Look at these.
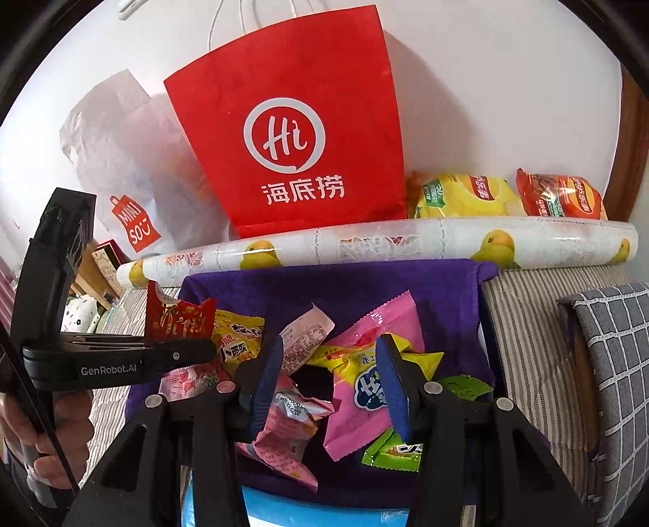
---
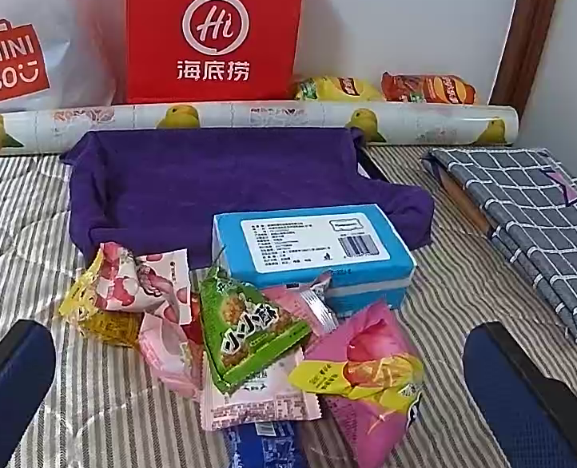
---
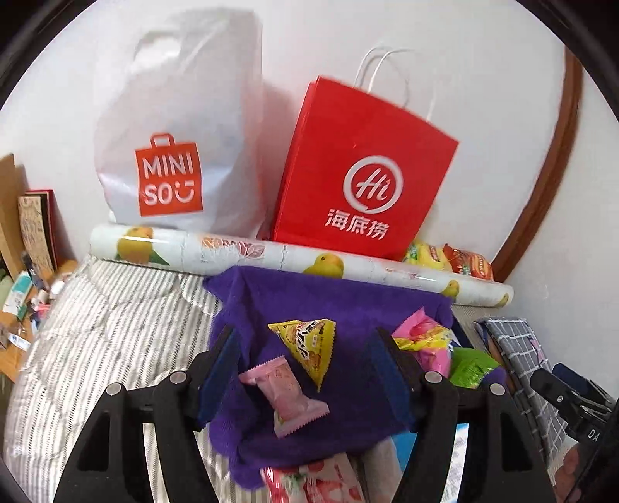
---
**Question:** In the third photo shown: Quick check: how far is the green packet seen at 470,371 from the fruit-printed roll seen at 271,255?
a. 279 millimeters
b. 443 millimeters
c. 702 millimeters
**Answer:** a. 279 millimeters

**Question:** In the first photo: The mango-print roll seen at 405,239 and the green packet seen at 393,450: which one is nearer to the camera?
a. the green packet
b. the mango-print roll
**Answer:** a. the green packet

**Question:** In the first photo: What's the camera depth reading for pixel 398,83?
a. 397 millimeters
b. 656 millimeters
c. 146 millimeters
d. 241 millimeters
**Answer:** d. 241 millimeters

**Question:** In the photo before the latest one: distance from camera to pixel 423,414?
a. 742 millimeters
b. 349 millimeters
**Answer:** b. 349 millimeters

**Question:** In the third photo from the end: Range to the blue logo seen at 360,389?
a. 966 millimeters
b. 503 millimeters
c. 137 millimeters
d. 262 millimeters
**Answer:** c. 137 millimeters

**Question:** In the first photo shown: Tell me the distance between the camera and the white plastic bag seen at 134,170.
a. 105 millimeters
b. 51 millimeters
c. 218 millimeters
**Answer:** c. 218 millimeters

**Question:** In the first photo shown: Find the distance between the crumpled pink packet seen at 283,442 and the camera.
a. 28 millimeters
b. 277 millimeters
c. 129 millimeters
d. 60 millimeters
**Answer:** c. 129 millimeters

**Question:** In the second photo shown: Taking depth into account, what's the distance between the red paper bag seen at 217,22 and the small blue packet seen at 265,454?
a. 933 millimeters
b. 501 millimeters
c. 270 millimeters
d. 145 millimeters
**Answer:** b. 501 millimeters

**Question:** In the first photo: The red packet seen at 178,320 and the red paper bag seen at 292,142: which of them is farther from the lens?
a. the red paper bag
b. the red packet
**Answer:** a. the red paper bag

